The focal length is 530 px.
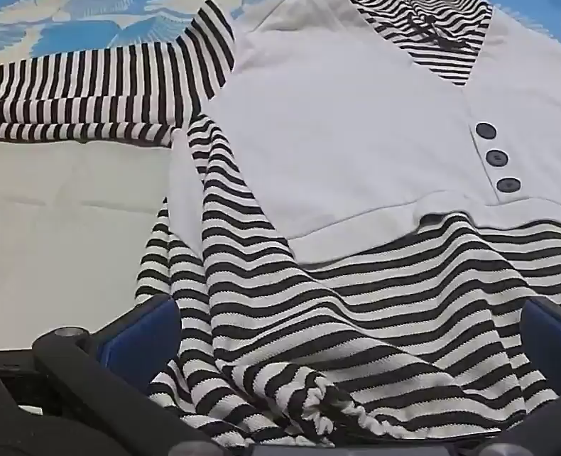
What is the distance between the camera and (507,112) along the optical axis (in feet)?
1.597

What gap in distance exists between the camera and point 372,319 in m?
0.323

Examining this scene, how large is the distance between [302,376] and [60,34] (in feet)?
1.937

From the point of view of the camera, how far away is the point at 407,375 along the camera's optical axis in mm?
277

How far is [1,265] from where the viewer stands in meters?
0.382

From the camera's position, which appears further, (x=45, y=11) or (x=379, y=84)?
(x=45, y=11)

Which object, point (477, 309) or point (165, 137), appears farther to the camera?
point (165, 137)

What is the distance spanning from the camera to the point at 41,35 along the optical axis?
0.651 meters

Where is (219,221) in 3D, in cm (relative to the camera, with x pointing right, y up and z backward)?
(-4.3, 0.4, -37.4)

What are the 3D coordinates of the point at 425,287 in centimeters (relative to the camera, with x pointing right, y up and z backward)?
(9.2, -3.9, -33.4)

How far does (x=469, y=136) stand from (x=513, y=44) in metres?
0.234

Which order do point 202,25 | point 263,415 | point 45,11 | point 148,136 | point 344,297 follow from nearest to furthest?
point 263,415
point 344,297
point 148,136
point 202,25
point 45,11

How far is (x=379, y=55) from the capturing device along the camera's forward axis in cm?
56.9

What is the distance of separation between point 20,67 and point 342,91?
14.27 inches

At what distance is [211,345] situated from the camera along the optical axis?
314 mm

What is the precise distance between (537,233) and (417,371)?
0.533 ft

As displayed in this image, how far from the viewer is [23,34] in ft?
2.161

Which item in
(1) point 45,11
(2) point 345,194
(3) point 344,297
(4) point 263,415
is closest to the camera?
(4) point 263,415

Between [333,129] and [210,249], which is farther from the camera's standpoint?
[333,129]

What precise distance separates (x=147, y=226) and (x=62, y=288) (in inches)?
3.30

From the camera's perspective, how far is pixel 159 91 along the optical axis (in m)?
0.501

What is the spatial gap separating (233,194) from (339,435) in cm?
20.0

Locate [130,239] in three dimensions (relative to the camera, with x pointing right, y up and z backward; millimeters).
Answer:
(-116, -10, -398)
